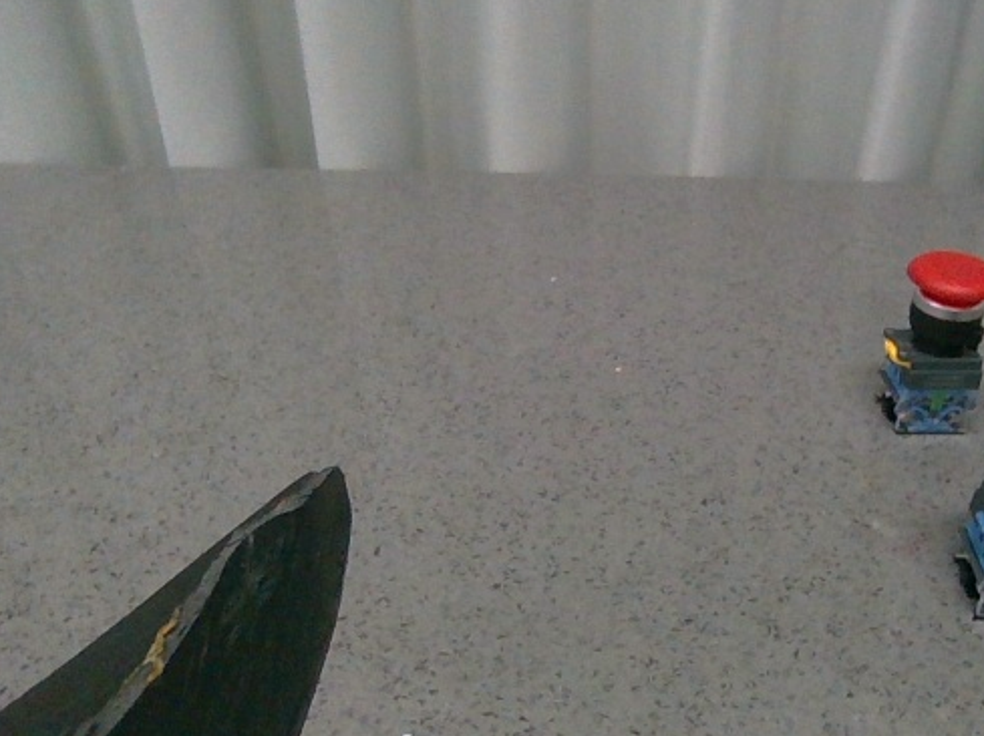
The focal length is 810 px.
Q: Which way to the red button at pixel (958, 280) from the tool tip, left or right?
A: right
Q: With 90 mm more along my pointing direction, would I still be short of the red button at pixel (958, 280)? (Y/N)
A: Y
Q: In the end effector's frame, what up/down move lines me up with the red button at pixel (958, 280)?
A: 83 mm down
